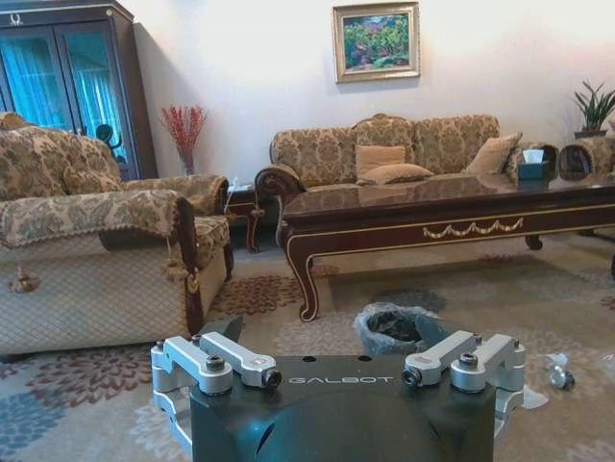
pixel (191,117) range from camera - 351 cm
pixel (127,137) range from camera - 321 cm
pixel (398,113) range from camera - 363 cm
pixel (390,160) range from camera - 331 cm
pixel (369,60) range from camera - 352 cm
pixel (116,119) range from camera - 321 cm
